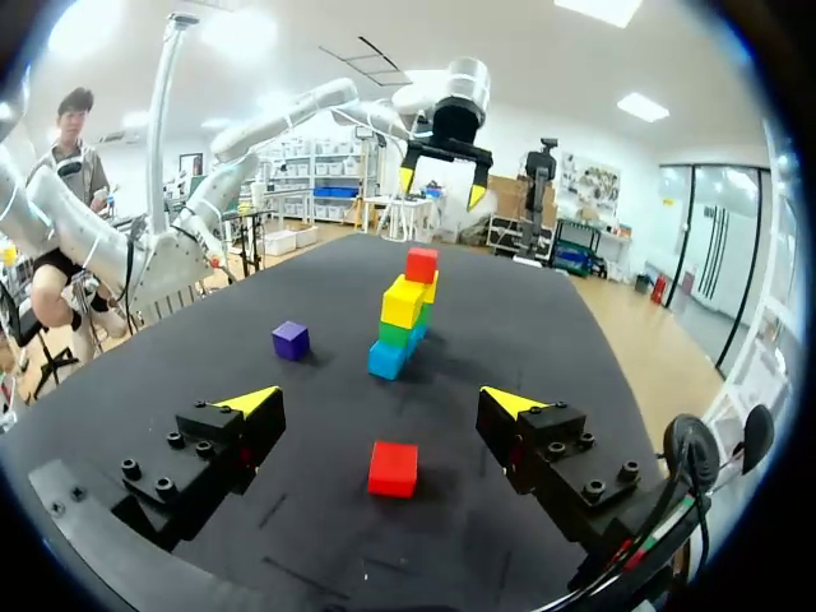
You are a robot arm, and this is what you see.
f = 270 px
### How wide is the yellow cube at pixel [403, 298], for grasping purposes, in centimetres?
3.4 centimetres

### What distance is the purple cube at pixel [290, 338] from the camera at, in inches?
10.7 inches

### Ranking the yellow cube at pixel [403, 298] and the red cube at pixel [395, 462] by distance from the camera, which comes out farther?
the yellow cube

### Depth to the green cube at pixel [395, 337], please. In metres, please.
0.267 metres

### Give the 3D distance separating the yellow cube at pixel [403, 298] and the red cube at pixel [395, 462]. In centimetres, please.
14.0 centimetres

